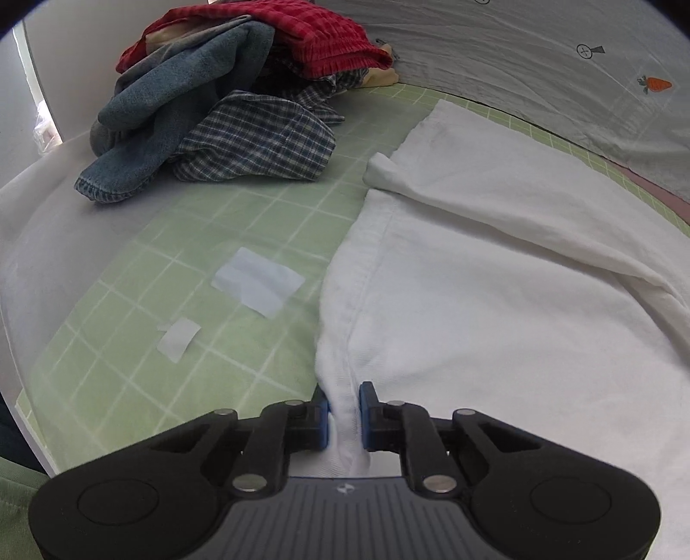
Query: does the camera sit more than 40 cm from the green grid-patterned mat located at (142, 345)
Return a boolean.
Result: false
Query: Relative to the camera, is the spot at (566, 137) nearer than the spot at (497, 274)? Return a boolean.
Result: false
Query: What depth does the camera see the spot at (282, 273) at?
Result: 21.6 cm
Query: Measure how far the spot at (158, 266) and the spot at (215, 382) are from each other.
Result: 11.4 cm
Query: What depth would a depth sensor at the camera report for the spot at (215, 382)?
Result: 17.2 cm
